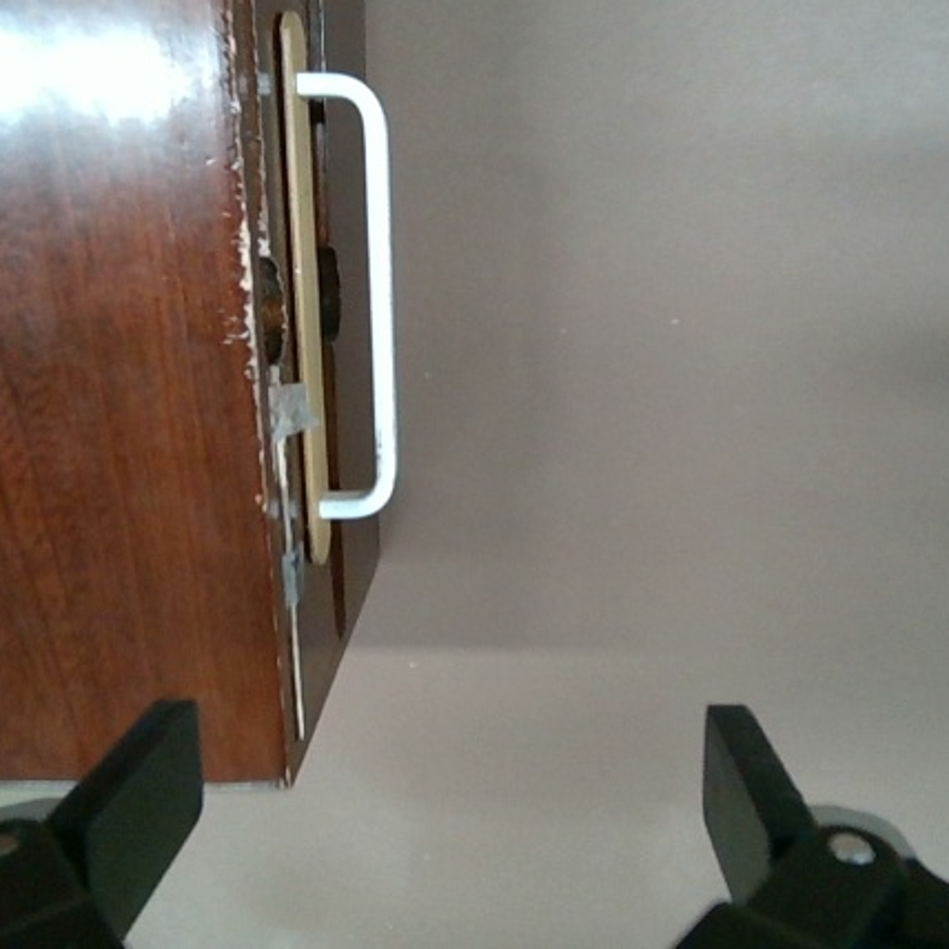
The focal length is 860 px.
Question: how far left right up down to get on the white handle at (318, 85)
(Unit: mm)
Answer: left by 56, then up by 169

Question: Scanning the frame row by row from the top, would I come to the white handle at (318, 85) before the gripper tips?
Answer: yes

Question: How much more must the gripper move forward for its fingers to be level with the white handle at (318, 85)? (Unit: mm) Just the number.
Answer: 152

